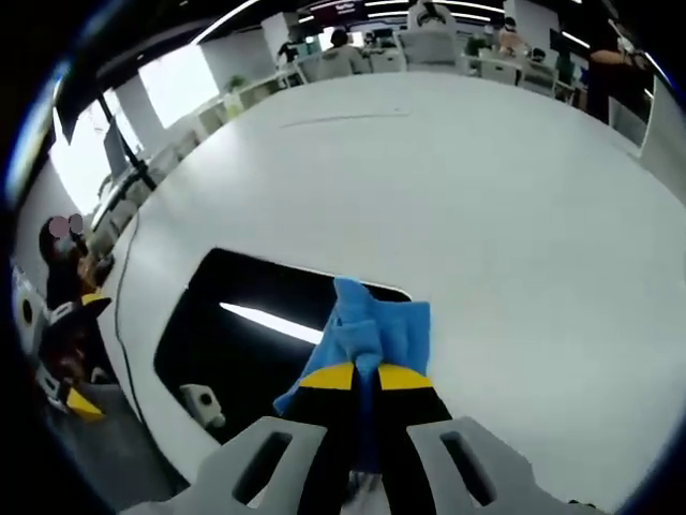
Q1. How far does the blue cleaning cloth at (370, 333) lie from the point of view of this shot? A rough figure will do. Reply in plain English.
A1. Roughly 4 inches.

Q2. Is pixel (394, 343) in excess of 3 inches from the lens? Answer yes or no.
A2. yes

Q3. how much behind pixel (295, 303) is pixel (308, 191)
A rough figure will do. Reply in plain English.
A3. Around 3 inches, I think.

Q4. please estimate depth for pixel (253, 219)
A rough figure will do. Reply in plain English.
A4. I'd say 10 inches.

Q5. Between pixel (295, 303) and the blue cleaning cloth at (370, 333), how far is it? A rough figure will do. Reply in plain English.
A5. 3 inches

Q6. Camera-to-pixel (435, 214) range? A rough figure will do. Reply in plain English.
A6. Maybe 8 inches.

